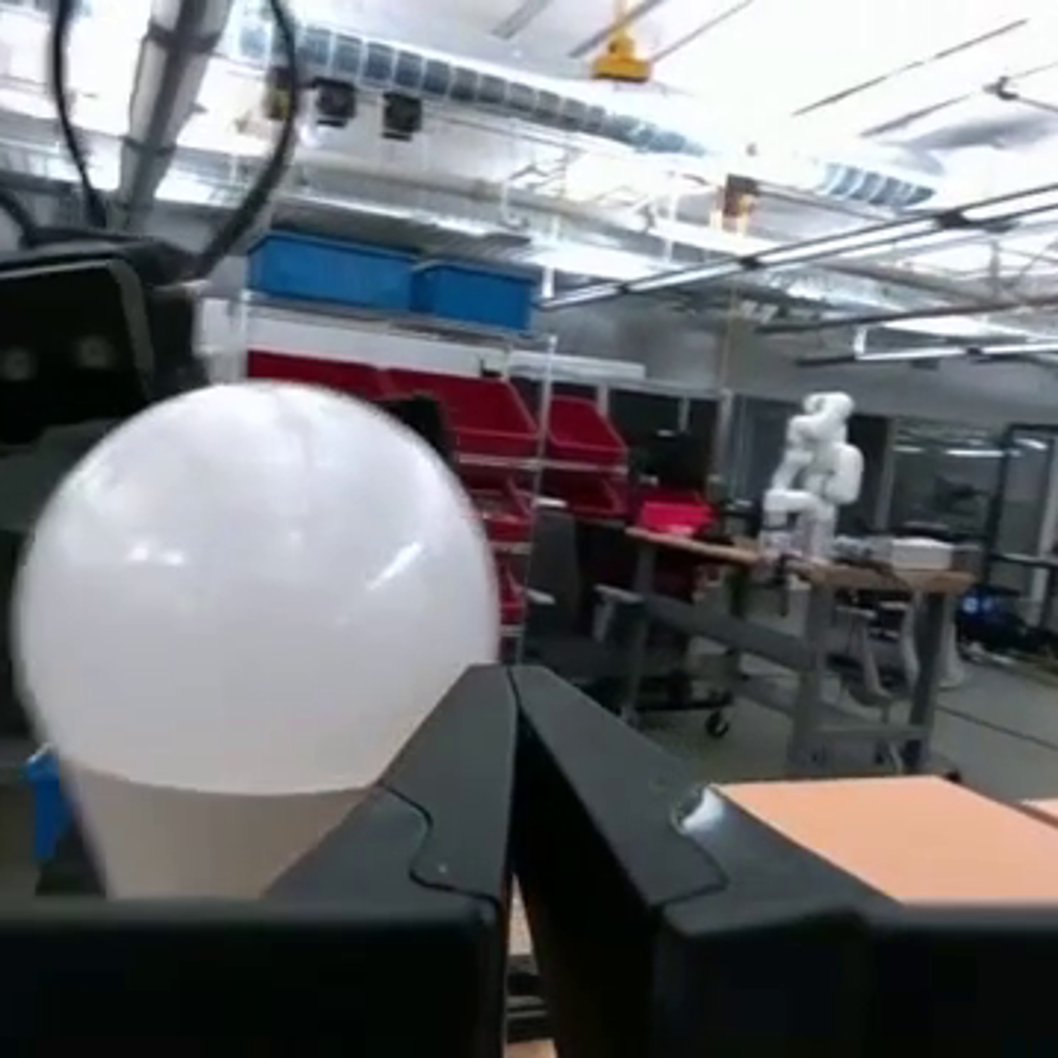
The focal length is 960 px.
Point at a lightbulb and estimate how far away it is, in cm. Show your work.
Pixel: (257, 593)
Opposite edges: (65, 787), (415, 437)
Size in the image = √((415 − 65)² + (787 − 437)²) = 495 px
Actual size ≈ 5.7 cm
Depth = focal length × actual size ÷ size in the image = 960 × 5.7 ÷ 495 = 11.1 cm
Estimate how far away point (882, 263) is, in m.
5.32
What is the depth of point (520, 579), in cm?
363.2
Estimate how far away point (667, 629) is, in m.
4.21
